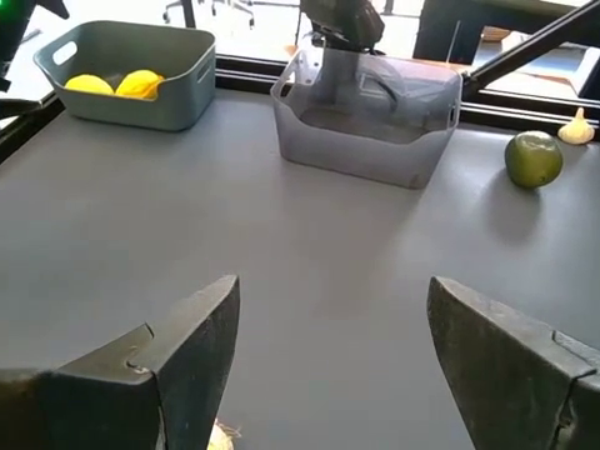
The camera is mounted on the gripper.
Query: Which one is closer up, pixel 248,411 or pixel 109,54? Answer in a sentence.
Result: Pretty sure it's pixel 248,411.
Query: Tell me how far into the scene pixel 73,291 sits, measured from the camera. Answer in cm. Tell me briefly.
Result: About 34 centimeters.
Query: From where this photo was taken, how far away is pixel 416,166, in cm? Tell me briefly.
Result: 42 centimeters, roughly.
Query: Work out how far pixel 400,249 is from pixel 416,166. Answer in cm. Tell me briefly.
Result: Straight line: 9 centimeters.
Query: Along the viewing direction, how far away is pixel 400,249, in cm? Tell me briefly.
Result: 39 centimeters.
